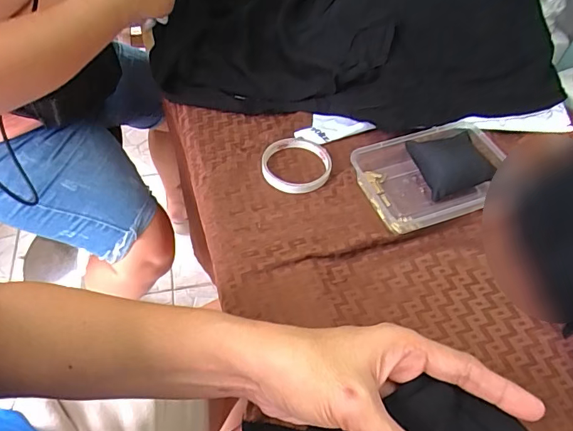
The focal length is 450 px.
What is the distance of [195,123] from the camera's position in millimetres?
600

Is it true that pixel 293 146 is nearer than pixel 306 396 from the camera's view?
No

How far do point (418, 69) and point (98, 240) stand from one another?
0.560m

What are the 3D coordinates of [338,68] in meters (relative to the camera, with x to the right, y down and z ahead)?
(0.072, -0.204, 0.622)

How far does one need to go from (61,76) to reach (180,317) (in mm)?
370

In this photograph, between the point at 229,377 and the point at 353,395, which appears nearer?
the point at 353,395

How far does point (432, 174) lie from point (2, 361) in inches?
17.85

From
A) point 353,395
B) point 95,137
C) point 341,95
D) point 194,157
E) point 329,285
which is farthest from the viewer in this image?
point 95,137

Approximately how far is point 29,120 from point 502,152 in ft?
2.237

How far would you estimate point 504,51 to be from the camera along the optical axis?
2.004ft

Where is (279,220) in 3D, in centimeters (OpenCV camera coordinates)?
(-0.8, 0.6, 50.6)

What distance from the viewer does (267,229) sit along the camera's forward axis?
1.630 ft

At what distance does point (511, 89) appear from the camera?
623 millimetres

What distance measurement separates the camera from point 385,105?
603 millimetres

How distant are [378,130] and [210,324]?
41.5 centimetres

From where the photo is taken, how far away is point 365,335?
25.3 cm

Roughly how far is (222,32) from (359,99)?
0.282m

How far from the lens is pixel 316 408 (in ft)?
0.747

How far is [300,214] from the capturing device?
512 millimetres

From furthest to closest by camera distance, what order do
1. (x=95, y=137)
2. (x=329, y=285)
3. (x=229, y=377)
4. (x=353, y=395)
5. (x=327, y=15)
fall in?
(x=95, y=137)
(x=327, y=15)
(x=329, y=285)
(x=229, y=377)
(x=353, y=395)

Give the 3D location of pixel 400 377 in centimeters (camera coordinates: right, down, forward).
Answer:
(6.6, 9.3, 25.7)

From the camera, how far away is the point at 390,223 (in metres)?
0.508

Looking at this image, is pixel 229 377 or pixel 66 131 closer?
pixel 229 377
